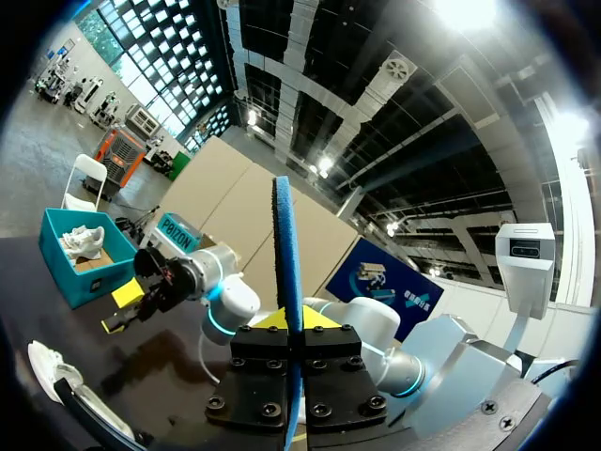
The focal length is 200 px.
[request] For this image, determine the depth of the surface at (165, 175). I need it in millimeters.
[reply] I'd estimate 6198 millimeters.
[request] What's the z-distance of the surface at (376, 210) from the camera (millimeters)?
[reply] It's 8136 millimeters away.
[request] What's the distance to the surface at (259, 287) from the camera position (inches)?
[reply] The camera is 83.8 inches from the surface at (259, 287).
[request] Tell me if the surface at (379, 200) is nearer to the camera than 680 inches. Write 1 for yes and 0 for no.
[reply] 1
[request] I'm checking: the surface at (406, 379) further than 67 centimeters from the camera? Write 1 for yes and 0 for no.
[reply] 0
